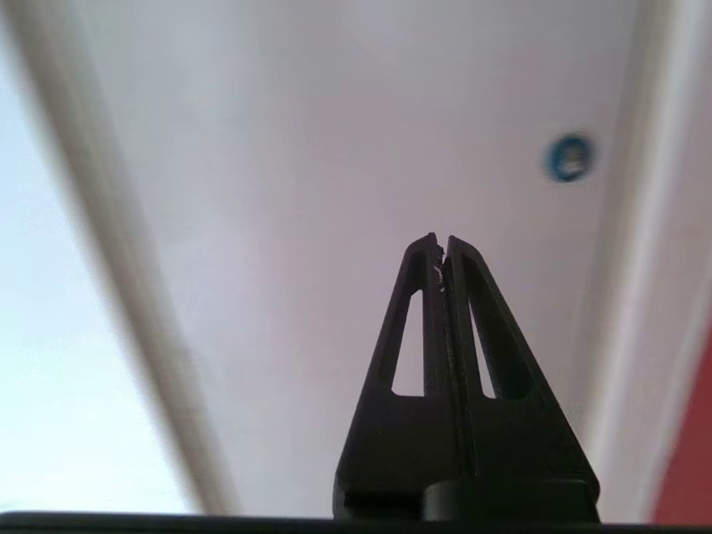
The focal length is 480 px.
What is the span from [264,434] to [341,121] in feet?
1.355

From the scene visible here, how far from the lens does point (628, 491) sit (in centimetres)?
66.7

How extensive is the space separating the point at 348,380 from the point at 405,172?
0.890 feet

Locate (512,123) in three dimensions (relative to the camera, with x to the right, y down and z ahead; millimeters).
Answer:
(159, -145, 476)

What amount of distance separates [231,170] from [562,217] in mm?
357

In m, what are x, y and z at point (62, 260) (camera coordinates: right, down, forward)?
(-0.286, -0.006, 0.498)

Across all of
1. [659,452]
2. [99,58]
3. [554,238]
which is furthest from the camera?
[659,452]

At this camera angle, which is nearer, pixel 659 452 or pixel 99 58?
pixel 99 58

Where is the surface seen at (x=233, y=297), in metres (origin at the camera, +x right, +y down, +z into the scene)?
(-0.135, 0.034, 0.552)

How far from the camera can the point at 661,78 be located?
450 mm

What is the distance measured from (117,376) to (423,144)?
42.0 cm

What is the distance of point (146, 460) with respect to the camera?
61.6 centimetres

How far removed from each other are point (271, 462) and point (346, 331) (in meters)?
0.235

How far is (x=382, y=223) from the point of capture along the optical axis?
20.44 inches

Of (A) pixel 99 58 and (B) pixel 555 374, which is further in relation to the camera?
(B) pixel 555 374

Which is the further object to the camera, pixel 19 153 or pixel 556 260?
pixel 556 260

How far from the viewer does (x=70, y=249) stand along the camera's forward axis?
0.492m

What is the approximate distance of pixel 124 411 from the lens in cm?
58.0

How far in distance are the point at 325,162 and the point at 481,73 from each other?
0.573ft

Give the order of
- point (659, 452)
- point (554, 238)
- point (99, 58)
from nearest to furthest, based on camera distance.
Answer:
1. point (99, 58)
2. point (554, 238)
3. point (659, 452)

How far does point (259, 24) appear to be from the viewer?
435 mm

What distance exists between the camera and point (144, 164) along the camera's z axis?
1.592ft

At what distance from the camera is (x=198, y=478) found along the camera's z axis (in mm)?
654
